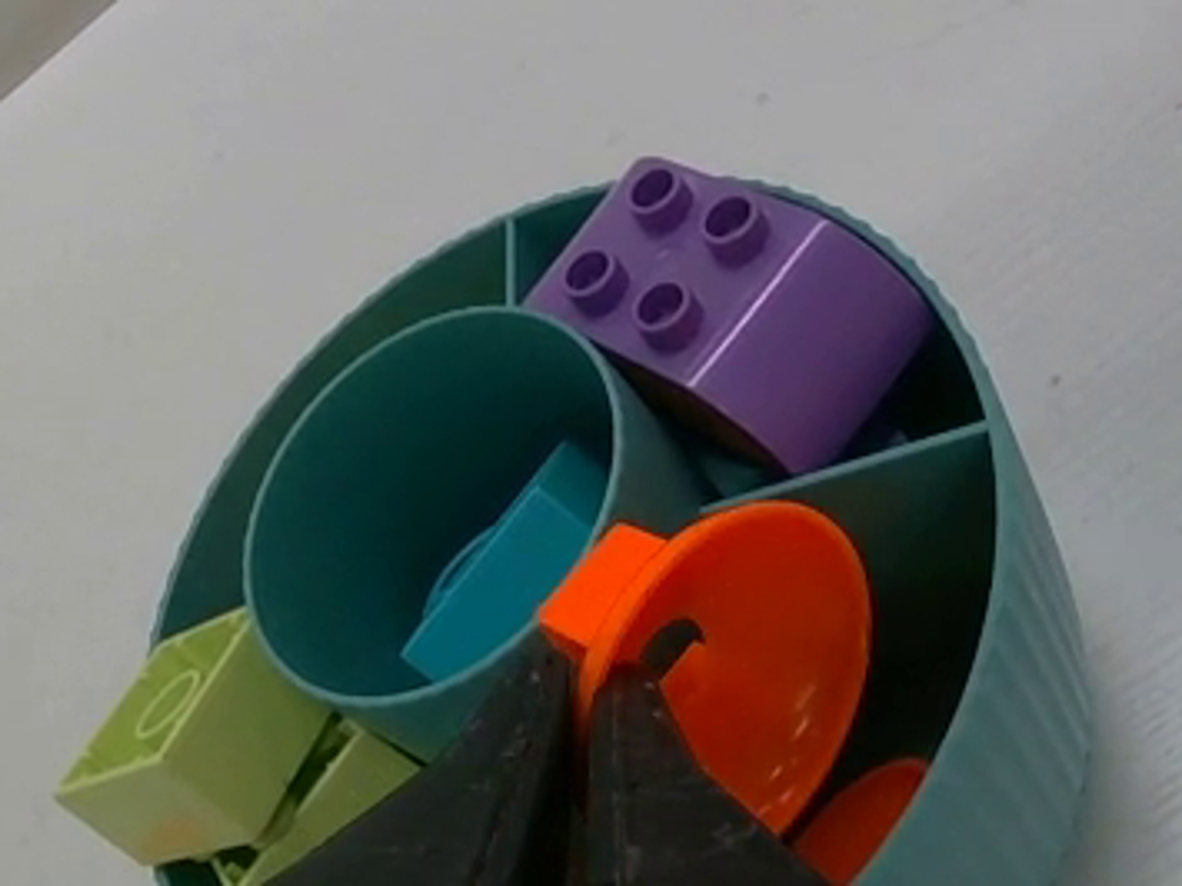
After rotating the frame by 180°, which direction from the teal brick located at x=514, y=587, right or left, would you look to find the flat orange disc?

left

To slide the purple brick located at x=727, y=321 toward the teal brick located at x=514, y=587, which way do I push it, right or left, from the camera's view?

left

